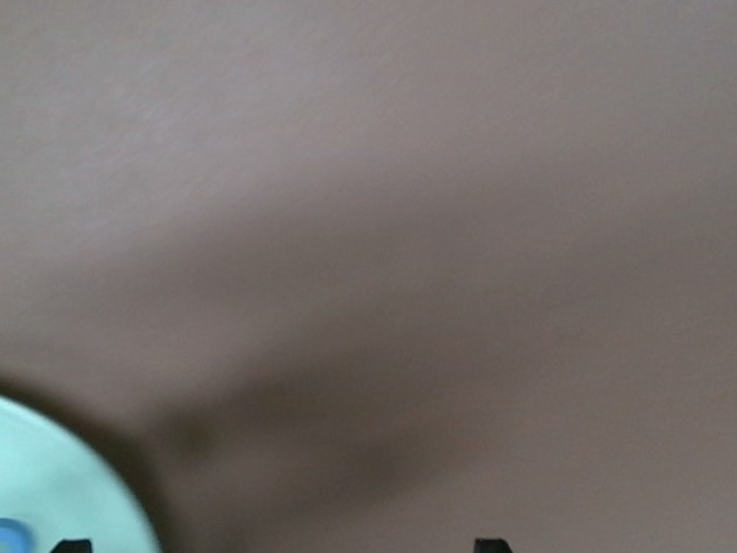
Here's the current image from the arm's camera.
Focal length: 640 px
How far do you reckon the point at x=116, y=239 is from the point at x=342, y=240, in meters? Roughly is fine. 0.09 meters
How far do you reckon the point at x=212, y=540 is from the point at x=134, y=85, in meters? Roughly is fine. 0.20 meters
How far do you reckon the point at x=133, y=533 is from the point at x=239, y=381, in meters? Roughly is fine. 0.08 meters
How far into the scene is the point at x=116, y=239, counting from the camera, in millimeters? 255 millimeters
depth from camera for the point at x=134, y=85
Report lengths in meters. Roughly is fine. 0.25 meters
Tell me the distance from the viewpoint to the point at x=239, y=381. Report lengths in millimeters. 274 millimeters
